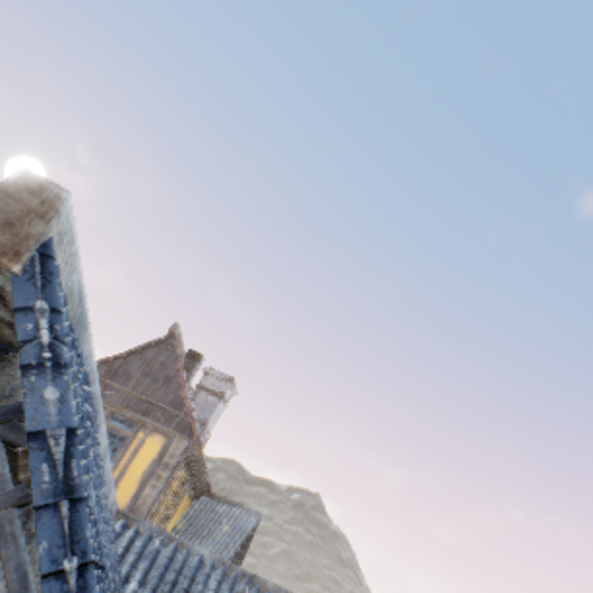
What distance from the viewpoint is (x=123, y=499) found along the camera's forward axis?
18.0 meters

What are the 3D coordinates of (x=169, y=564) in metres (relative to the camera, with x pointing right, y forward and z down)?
(-1.66, 8.47, 3.69)

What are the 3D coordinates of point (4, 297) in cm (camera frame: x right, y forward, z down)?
(-94, 222, 2)

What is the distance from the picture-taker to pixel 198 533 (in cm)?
2231

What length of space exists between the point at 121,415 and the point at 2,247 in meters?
18.2

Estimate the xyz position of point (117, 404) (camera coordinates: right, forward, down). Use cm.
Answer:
(-526, 1953, 340)

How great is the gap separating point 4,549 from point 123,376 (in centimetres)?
1816

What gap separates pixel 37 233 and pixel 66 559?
3.17 ft

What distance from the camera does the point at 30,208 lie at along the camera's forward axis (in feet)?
6.83

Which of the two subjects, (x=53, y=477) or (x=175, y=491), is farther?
(x=175, y=491)

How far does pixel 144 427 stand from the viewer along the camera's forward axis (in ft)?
62.7

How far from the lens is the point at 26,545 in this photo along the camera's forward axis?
2440 millimetres

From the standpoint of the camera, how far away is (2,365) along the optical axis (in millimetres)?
2717

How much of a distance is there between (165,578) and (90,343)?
243 inches

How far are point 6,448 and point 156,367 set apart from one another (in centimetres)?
1801

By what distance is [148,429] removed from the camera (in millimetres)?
19028

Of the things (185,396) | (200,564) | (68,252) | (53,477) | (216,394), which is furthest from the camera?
(216,394)

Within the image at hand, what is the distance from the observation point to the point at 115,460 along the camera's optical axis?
60.9 ft

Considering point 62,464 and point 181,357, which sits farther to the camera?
point 181,357

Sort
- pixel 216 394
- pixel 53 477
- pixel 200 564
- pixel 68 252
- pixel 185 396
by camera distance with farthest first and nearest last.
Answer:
1. pixel 216 394
2. pixel 185 396
3. pixel 200 564
4. pixel 68 252
5. pixel 53 477

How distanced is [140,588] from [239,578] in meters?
1.42

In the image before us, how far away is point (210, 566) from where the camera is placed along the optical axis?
28.4 feet
